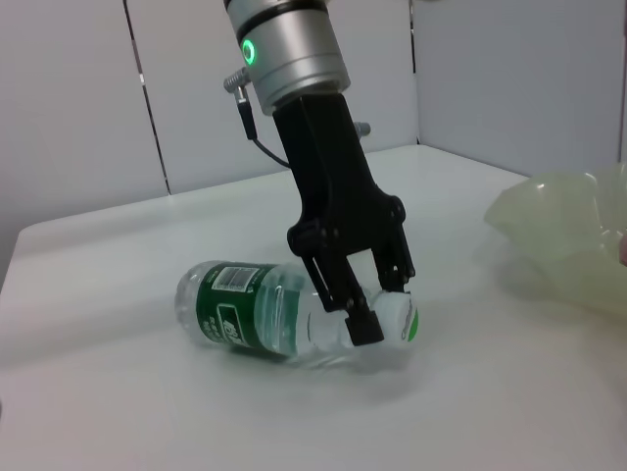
Could you check which is nearer to the camera, pixel (163, 119) or pixel (584, 122)? Answer in a sentence.

Between pixel (163, 119) and pixel (584, 122), the lens is nearest to pixel (584, 122).

quick q: pixel (533, 86) under 300 millimeters from the cam?

no

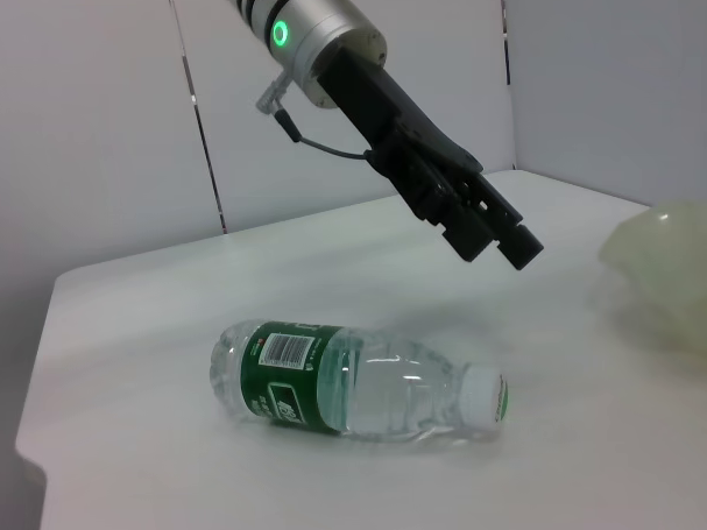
Could you check which is nearer to the camera, pixel (147, 435) or pixel (255, 178)? Answer in a sentence.

Between pixel (147, 435) and pixel (255, 178), the lens is nearest to pixel (147, 435).

quick q: pixel (269, 217) under 500 millimeters from the cam?

no

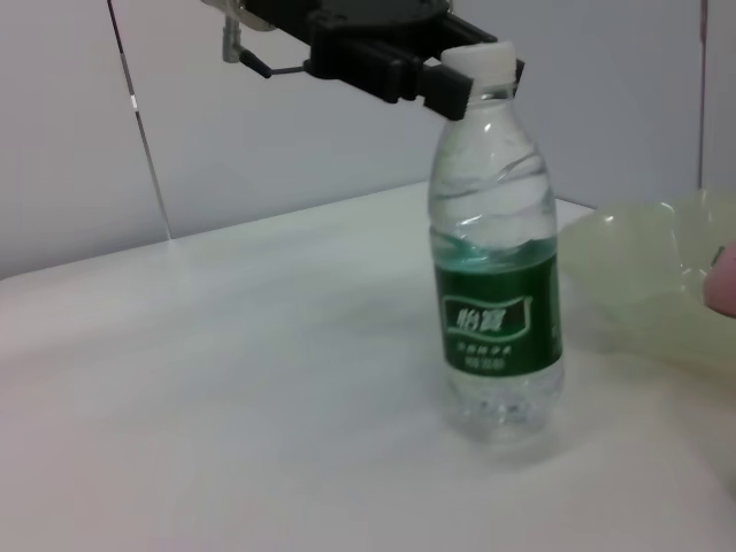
Could you check which is nearer to the camera, pixel (590, 460) or pixel (83, 93)? Answer in a sentence.

Between pixel (590, 460) and pixel (83, 93), the lens is nearest to pixel (590, 460).

quick q: pixel (458, 33) under 200 millimeters from the cam?

no

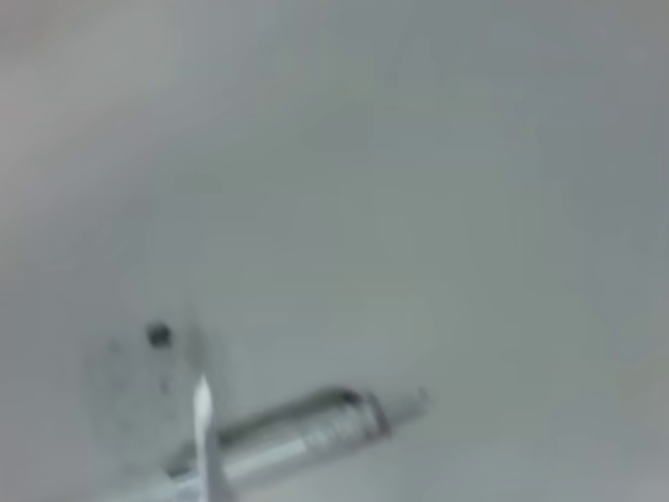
quick q: pixel (365, 102) under 400 millimeters from the cam?

yes

